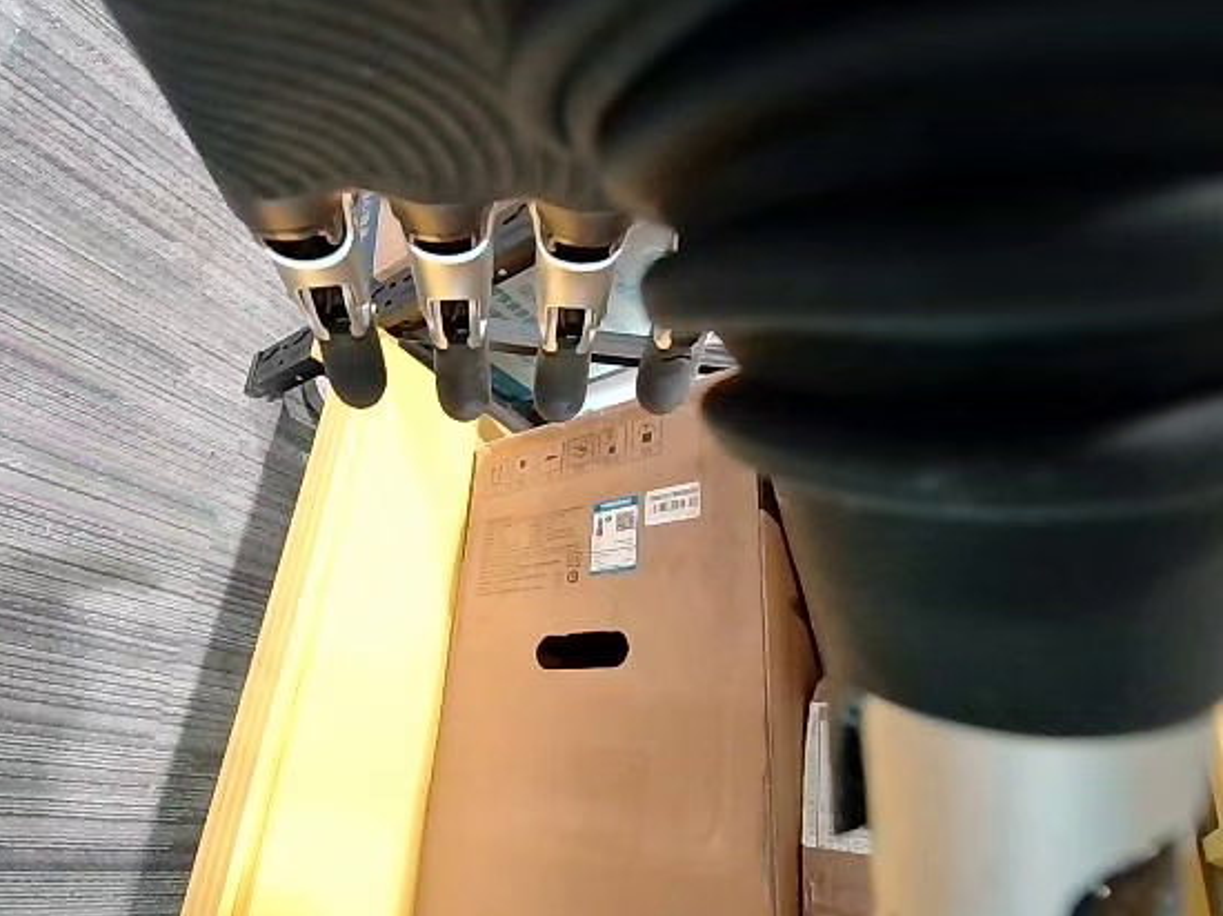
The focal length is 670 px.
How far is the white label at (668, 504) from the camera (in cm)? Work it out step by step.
Actual size ≈ 4.2 cm
Opposite edges: (645, 509), (699, 499)
Apparent size = √((699 − 645)² + (509 − 499)²) = 55 px
Depth = focal length × actual size / apparent size = 670 × 4.2 / 55 = 51.2 cm
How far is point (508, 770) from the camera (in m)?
0.507
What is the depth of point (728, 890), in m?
0.387
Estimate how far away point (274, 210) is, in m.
0.091
